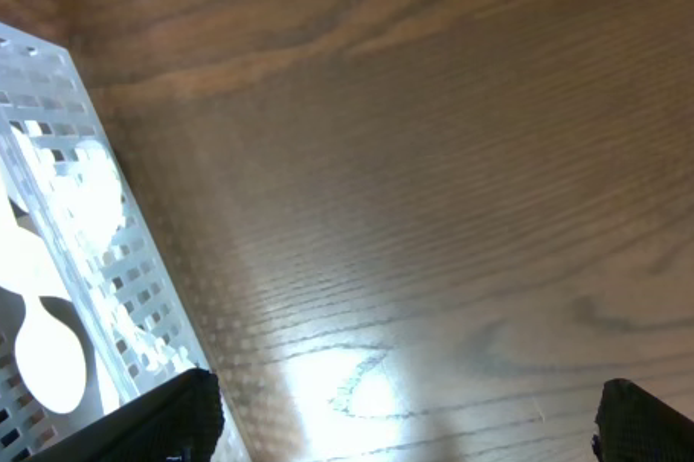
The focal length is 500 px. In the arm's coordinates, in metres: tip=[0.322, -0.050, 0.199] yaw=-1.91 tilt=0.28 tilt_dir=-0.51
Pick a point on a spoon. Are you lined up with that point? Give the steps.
Spoon: pixel (49, 356)
Going straight down, the gripper lands at: (391, 236)
Offset right in the picture ≈ -0.209 m
Offset up in the picture ≈ -0.074 m
Picture right, in the arm's axes = (cos(yaw), sin(yaw)) = (cos(-1.91), sin(-1.91)) = (-0.333, -0.943)
Picture up, in the arm's axes = (-sin(yaw), cos(yaw)) = (0.943, -0.333)
Move = offset right × picture right + offset up × picture up = -0.209 × (-0.333, -0.943) + (-0.074) × (0.943, -0.333) = (0.000, 0.222) m
Target = tip + move = (0.322, -0.050) + (0.000, 0.222) = (0.322, 0.172) m
Distance to move = √(0.000² + 0.222²) = 0.222 m
Lined up (within 0.02 m)? 0.222 ≥ 0.02, so no
